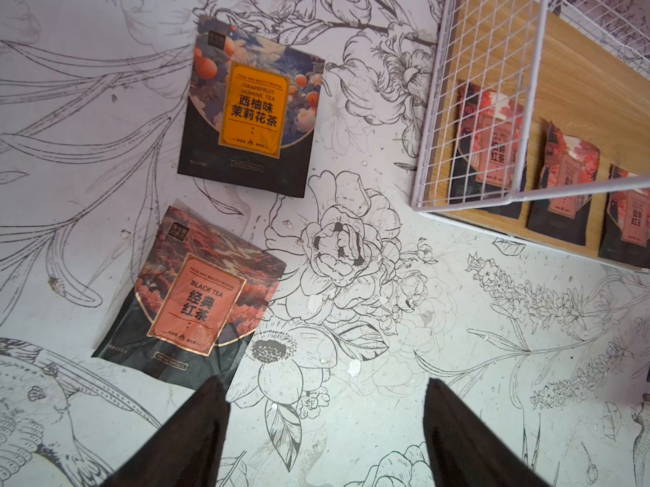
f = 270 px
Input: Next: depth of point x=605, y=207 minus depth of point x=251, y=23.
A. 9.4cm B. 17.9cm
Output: A. 9.4cm
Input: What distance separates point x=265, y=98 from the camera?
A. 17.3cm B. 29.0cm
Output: A. 17.3cm
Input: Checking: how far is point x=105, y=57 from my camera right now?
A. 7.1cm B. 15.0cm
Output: B. 15.0cm
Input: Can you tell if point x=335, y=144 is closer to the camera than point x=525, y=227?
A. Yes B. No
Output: A. Yes
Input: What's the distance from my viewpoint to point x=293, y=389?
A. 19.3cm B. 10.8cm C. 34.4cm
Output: A. 19.3cm
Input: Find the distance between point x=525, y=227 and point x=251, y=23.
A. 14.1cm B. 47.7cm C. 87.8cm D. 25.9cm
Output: D. 25.9cm
